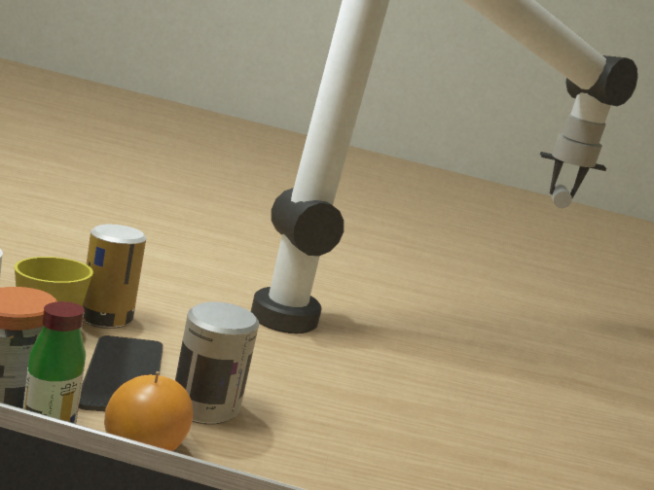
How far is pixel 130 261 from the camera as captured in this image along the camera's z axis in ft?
2.513

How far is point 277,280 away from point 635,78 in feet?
2.313

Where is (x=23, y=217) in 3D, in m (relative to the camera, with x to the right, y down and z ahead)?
(-0.548, -0.050, 1.124)

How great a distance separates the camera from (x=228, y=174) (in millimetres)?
1983

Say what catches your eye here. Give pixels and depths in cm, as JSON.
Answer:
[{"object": "cylinder", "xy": [562, 196], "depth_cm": 110.5}, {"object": "phone", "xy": [117, 367], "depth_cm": 68.3}, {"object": "can", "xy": [216, 360], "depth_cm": 60.6}, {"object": "bottle", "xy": [56, 364], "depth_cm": 50.0}]

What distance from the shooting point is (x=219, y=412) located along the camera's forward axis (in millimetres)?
627

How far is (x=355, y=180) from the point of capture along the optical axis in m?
2.532

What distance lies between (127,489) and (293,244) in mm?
618

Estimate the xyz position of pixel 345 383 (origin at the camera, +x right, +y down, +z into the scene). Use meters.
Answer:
(0.025, 0.181, 0.782)

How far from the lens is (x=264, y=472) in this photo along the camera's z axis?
0.575m

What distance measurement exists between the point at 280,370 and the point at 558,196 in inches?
25.49

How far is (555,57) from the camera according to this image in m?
0.954

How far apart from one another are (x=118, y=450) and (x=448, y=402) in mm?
595

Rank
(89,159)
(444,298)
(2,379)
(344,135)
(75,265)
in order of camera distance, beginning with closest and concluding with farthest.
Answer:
(2,379) → (75,265) → (344,135) → (444,298) → (89,159)

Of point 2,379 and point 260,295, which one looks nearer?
point 2,379

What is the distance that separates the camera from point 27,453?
26.9cm

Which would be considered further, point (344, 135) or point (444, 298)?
point (444, 298)

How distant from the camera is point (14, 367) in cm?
54.2
